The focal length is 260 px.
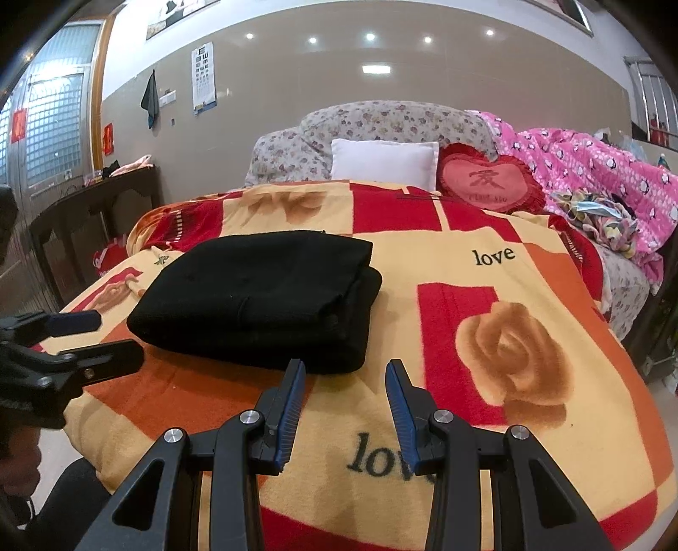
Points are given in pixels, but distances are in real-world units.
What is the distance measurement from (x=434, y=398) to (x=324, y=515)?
10.1cm

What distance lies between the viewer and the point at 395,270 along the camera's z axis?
0.916 ft

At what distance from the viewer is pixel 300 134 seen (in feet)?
3.198

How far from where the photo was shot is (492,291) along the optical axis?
24.6 centimetres

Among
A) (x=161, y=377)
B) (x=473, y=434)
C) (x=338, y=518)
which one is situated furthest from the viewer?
(x=161, y=377)

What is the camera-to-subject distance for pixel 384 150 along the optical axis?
33.56 inches

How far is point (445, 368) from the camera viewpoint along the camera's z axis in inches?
7.02

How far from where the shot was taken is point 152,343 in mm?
189

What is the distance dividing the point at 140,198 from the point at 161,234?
1425 mm

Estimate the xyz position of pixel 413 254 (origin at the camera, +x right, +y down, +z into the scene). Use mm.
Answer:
(86, -55, 298)

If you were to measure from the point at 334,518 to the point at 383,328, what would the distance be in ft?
0.507

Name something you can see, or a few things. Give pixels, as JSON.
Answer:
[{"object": "dark table", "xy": [85, 211]}]

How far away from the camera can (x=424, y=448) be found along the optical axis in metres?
0.066

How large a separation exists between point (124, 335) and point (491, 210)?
97.1 cm

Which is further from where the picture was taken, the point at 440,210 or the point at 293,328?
the point at 440,210

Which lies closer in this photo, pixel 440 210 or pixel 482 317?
pixel 482 317

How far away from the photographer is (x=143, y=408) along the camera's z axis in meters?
0.143

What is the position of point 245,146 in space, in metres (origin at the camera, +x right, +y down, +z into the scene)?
(-0.563, -0.907, 1.264)
